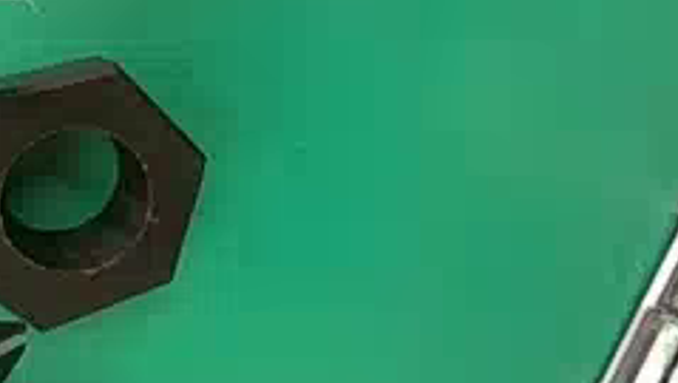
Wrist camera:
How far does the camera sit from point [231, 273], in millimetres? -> 299 millimetres
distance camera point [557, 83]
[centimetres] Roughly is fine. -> 39 centimetres
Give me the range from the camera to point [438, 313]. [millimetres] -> 383 millimetres
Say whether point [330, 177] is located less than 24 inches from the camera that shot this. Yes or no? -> yes
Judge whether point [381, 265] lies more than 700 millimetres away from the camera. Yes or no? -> no
